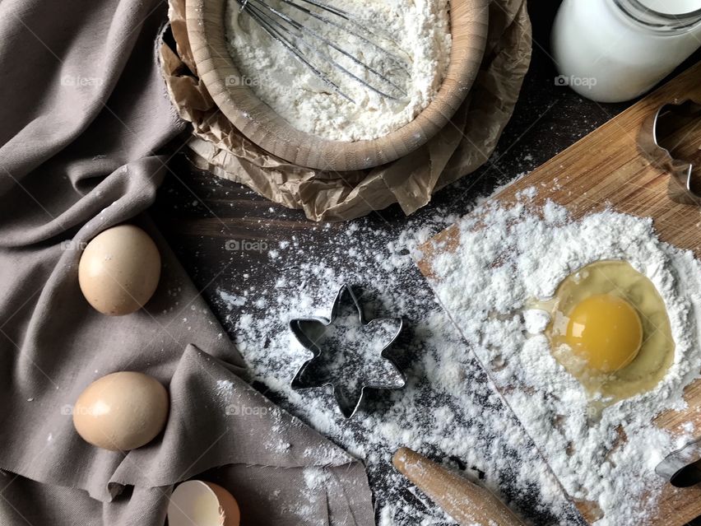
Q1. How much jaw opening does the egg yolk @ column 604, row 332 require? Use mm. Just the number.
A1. 41

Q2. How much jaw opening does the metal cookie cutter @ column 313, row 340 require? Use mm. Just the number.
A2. 73

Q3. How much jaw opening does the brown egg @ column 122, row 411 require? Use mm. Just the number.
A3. 43

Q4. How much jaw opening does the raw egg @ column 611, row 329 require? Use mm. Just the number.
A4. 69

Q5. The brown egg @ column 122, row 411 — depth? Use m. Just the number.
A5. 0.497

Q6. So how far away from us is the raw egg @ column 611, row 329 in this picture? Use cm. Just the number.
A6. 50.6

